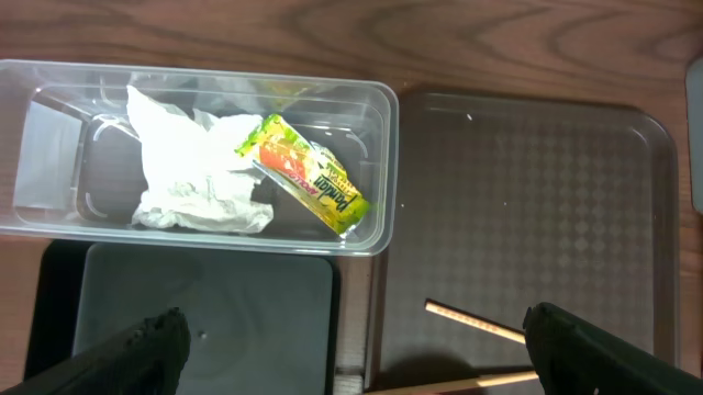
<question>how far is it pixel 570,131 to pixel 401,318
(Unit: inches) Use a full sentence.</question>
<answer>Measured in 3D, the distance from pixel 570,131 to pixel 401,318 is 10.5in.</answer>
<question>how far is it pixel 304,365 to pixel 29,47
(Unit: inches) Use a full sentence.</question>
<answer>Measured in 3D, the distance from pixel 304,365 to pixel 29,47 is 17.6in.</answer>
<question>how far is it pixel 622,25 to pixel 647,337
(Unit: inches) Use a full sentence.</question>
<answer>Measured in 3D, the distance from pixel 622,25 to pixel 647,337 is 13.1in.</answer>
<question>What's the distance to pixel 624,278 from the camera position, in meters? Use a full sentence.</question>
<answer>The distance between the lens and pixel 624,278 is 0.360m.</answer>
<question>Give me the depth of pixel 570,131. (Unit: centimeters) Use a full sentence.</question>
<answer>In this image, the depth of pixel 570,131 is roughly 37.7cm.</answer>
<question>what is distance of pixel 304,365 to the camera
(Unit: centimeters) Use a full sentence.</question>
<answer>Pixel 304,365 lies at roughly 34.7cm from the camera.</answer>
